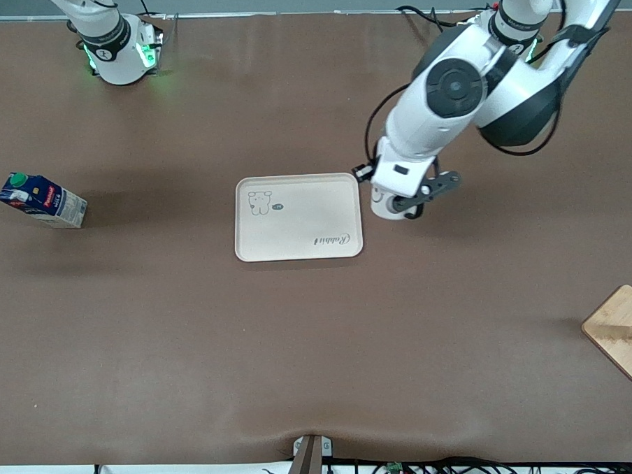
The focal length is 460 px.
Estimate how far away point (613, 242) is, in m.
1.10
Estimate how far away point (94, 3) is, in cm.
105.3
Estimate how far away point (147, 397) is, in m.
1.00
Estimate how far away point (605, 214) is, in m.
1.12
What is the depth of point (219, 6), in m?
2.39
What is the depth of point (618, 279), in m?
1.07
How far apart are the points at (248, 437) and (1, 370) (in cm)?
57.4
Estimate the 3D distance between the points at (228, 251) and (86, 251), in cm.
34.6
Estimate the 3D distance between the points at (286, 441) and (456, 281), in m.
0.52
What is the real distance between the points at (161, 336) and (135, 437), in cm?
21.0
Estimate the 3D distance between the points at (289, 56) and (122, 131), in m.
0.50
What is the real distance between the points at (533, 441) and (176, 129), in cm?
111.3
